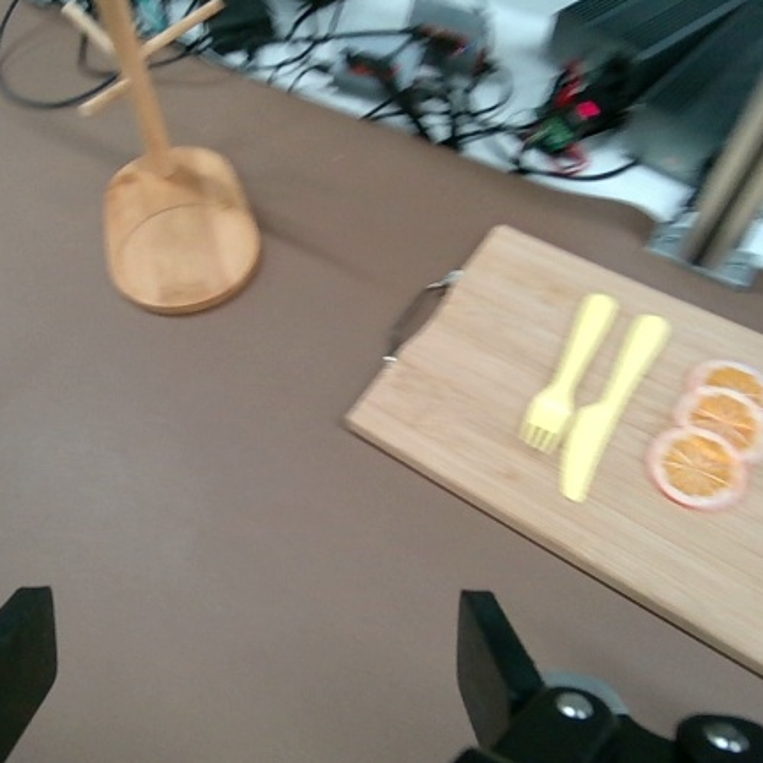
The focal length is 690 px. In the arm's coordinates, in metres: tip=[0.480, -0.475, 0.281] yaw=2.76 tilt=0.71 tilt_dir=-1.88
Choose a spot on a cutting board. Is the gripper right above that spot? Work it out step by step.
Cutting board: at (758, 574)
Going straight down, the gripper lands at: (319, 758)
Error right in the picture ≈ 0.278 m
Error up in the picture ≈ 0.092 m
Picture right, in the arm's axes = (cos(yaw), sin(yaw)) = (cos(2.76), sin(2.76)) = (-0.928, 0.372)
Picture up, in the arm's axes = (-sin(yaw), cos(yaw)) = (-0.372, -0.928)
Move = error right × picture right + error up × picture up = 0.278 × (-0.928, 0.372) + 0.092 × (-0.372, -0.928) = (-0.292, 0.018) m
Goal = tip + move = (0.480, -0.475) + (-0.292, 0.018) = (0.188, -0.457) m
Distance to move = √((-0.292)² + 0.018²) = 0.293 m
Lined up (within 0.02 m)? 0.293 ≥ 0.02, so no
